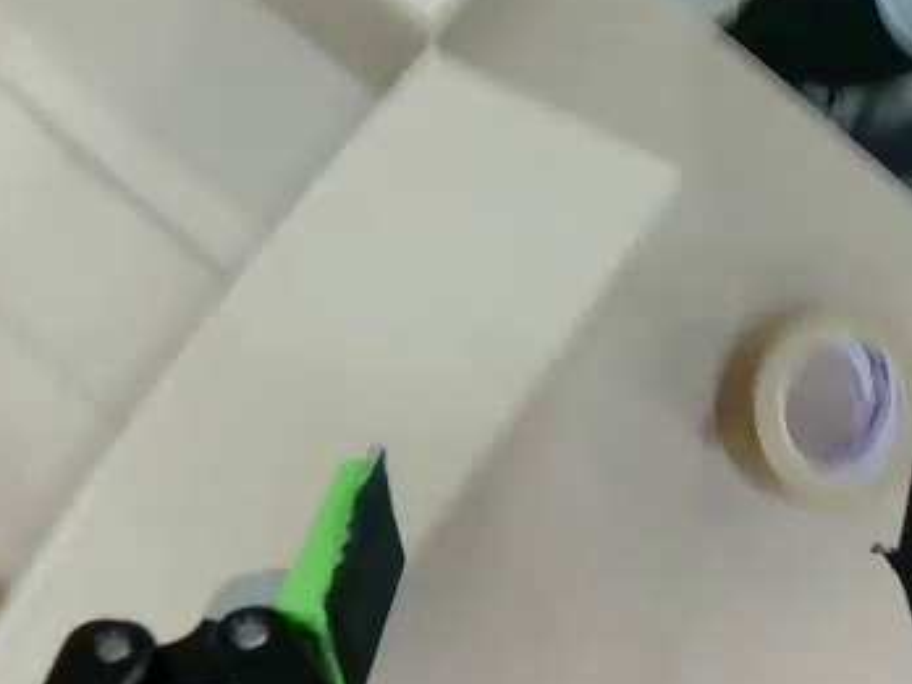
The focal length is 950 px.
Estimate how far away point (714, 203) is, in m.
0.518
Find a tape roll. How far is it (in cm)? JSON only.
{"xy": [821, 412], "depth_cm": 51.1}
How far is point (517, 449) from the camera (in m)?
0.474
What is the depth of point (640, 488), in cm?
48.3
